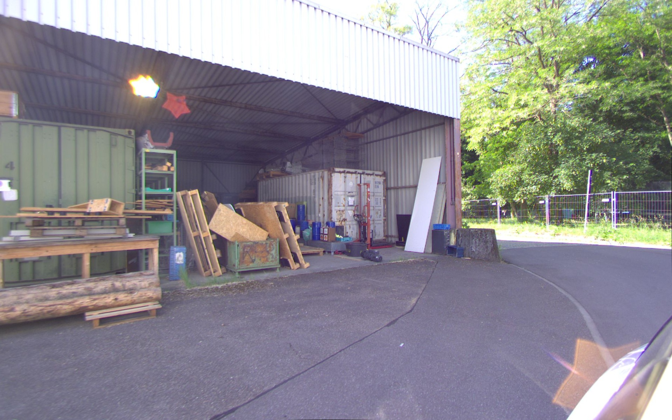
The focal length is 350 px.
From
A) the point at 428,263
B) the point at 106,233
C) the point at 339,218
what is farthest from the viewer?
the point at 339,218

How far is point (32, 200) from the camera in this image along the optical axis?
6.26 m

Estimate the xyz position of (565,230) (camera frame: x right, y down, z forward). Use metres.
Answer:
(11.30, 1.12, 16.76)

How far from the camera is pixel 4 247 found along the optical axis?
487cm

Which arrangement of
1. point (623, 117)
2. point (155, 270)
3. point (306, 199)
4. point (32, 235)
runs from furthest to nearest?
point (623, 117), point (306, 199), point (155, 270), point (32, 235)

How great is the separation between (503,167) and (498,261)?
45.9ft

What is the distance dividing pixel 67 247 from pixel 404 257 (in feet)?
23.5

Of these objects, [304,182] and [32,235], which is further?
[304,182]

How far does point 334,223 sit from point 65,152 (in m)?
6.83

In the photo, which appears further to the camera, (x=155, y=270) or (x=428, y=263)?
(x=428, y=263)

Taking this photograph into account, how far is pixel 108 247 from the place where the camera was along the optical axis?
5.76 metres

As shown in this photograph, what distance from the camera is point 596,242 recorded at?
521 inches

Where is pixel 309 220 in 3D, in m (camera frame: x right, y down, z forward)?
(-0.74, 0.47, 11.87)

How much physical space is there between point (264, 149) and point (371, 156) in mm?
7075

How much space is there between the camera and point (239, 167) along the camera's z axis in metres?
21.3

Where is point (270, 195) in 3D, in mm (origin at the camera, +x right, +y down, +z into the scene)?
(-2661, -430, 15138)

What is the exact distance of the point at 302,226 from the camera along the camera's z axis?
1138 cm

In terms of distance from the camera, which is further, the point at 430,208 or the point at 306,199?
the point at 306,199

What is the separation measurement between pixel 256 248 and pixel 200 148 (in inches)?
510

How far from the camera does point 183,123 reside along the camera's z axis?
14049mm

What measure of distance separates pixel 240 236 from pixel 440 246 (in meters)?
5.68

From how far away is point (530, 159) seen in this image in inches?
790

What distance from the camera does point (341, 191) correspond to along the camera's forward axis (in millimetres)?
11571
